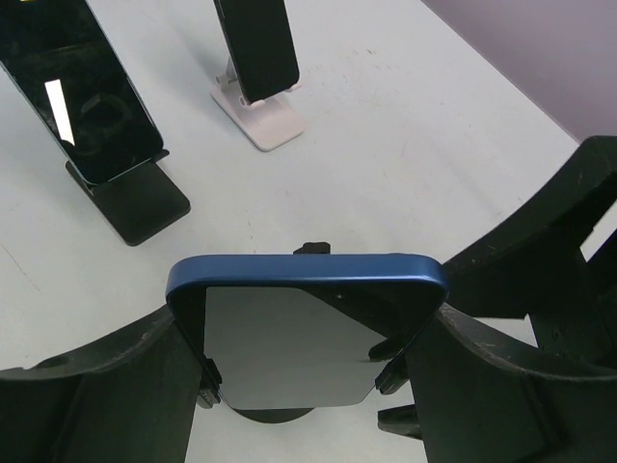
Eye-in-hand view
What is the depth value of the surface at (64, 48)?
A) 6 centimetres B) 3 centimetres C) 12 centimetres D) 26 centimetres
D)

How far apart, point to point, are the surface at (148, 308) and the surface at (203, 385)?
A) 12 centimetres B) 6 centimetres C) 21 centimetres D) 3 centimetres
C)

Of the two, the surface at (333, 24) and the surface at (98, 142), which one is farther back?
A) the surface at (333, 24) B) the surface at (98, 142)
A)

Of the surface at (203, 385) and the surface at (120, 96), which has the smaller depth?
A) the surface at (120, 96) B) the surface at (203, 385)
B)

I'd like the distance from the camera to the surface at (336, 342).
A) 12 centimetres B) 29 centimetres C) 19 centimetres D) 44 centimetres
A)

